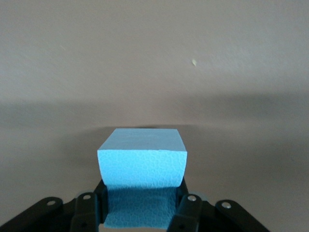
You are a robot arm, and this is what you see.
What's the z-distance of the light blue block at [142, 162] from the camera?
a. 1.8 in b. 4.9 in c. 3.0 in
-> b. 4.9 in
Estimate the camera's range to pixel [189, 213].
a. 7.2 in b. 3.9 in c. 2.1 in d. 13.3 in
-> b. 3.9 in
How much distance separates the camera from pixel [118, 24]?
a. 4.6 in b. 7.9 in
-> b. 7.9 in
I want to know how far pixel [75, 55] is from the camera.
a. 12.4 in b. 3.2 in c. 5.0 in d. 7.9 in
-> d. 7.9 in
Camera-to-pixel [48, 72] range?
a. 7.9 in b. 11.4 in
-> a. 7.9 in
